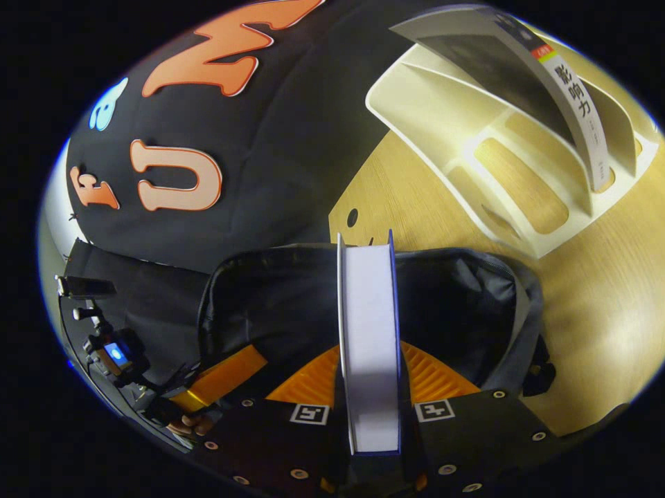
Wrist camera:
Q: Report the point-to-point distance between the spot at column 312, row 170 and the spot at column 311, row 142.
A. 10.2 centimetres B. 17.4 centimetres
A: A.
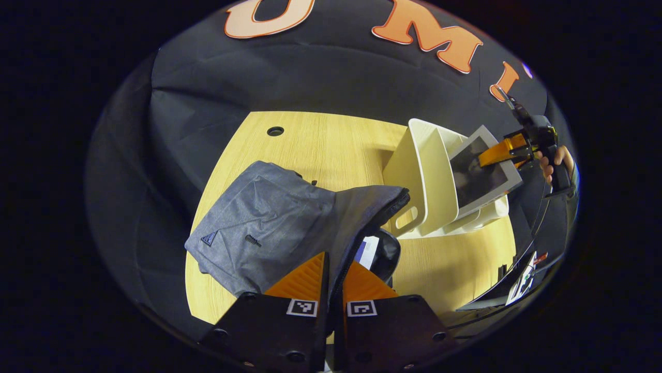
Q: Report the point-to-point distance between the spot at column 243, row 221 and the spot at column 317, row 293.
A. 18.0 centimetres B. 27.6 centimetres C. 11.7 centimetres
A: B.
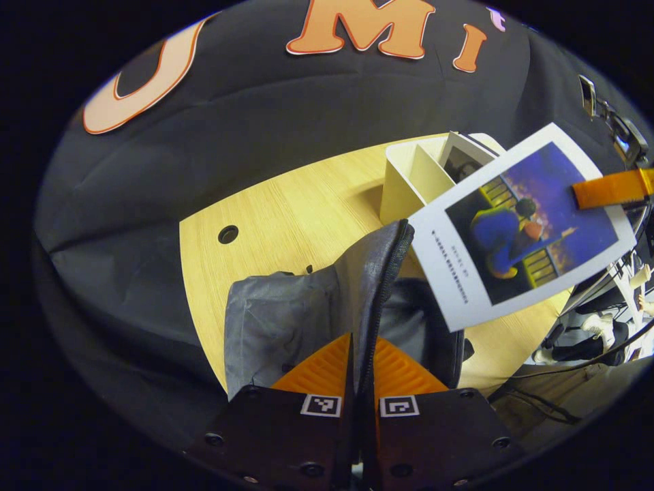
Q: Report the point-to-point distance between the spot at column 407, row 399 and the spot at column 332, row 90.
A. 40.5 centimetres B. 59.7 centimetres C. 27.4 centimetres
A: B.
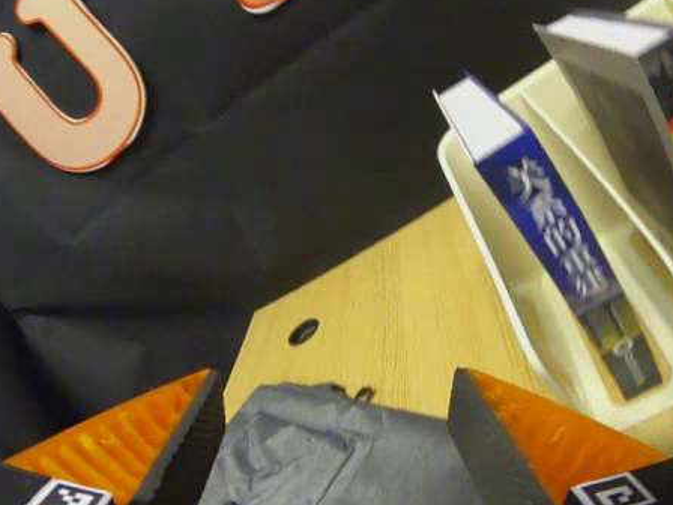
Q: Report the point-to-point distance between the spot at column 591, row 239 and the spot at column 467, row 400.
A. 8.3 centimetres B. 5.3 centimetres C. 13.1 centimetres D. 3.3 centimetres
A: C.
